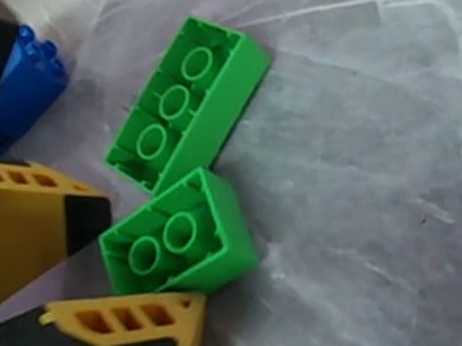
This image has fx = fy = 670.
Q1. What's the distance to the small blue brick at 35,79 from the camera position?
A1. 10.9 in

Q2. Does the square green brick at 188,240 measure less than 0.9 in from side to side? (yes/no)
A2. No

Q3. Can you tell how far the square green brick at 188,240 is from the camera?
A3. 8.4 in

